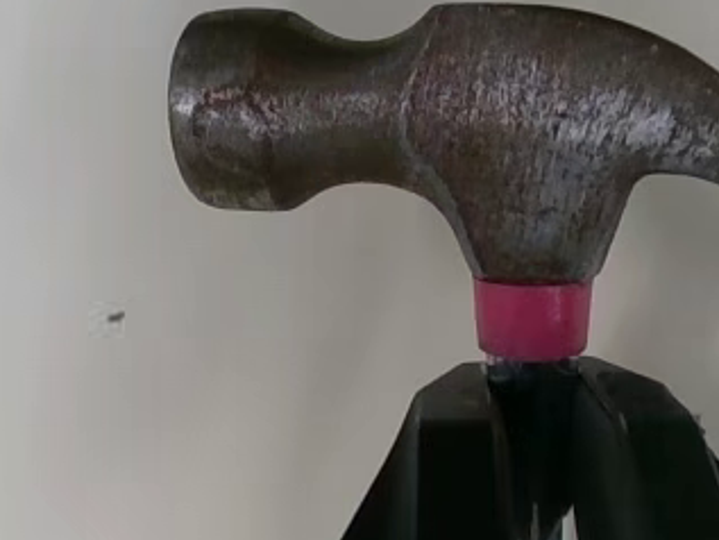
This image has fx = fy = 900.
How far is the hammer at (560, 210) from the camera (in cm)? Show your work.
Physical span: about 3.4 cm
Edges: (555, 8), (565, 357)
Span in pixels = sqrt((565 - 555)^2 + (357 - 8)^2) = 349 px
Depth = focal length * physical span / span in pixels = 900 * 3.4 / 349 = 8.8 cm
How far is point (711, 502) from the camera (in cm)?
7.0
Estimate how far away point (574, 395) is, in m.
0.090
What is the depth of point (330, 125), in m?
0.089
